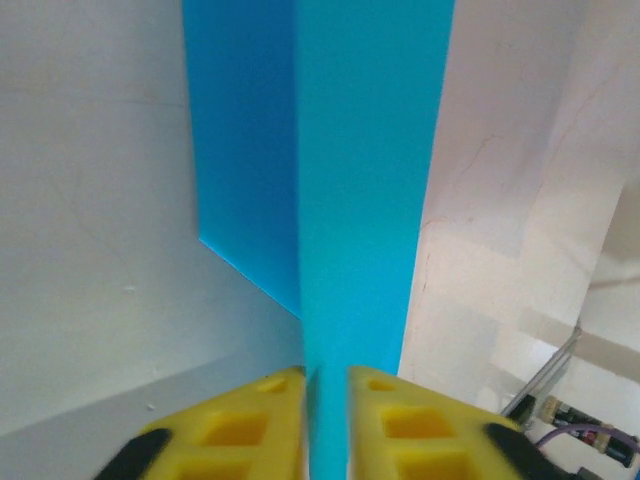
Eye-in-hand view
**Question:** Looking at this photo, what's the depth of point 465,344 in cm?
**Answer:** 26.0 cm

**Question:** Looking at this photo, what's the depth of point 407,346 in cm?
**Answer:** 20.1 cm

**Question:** Looking at this photo, what's the depth of point 591,20 in cm?
**Answer:** 24.0 cm

**Question:** Looking at this photo, what's the depth of point 360,422 in cm?
**Answer:** 6.6 cm

**Question:** Looking at this photo, what's the depth of point 203,386 in cm?
**Answer:** 11.6 cm

